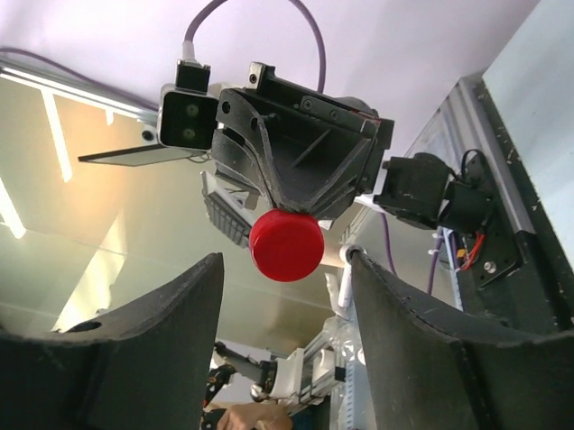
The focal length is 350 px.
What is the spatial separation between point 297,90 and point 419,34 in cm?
49.9

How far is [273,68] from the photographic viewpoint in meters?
0.24

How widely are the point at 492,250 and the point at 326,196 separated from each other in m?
0.37

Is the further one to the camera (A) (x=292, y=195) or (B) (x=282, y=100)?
(B) (x=282, y=100)

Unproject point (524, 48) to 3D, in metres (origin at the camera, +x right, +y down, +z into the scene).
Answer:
(0.354, -0.248, 0.517)

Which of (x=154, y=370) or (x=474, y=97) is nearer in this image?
(x=154, y=370)

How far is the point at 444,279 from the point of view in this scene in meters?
0.53

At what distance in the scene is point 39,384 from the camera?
44 mm

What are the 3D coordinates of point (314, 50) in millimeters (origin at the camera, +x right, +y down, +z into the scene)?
(50, -302, 643)

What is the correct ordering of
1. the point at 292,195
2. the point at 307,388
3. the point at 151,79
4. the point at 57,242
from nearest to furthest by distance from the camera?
the point at 292,195
the point at 151,79
the point at 307,388
the point at 57,242

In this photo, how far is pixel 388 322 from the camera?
3.54 inches

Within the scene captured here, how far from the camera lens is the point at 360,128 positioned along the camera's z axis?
0.683 feet

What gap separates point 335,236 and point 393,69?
575 mm

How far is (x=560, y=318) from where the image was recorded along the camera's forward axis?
33.6cm

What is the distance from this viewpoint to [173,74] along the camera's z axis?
698 millimetres

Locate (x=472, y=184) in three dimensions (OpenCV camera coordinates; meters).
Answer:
(0.273, -0.045, 0.514)

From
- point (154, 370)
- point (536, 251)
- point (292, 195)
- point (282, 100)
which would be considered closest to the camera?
point (154, 370)

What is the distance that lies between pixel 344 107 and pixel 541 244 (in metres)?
0.32

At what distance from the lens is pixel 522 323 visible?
37.2 cm

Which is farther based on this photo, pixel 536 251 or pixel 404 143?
pixel 404 143

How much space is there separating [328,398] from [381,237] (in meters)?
0.43

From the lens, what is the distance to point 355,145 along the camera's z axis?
0.20 meters

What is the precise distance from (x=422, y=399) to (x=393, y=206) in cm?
38.6
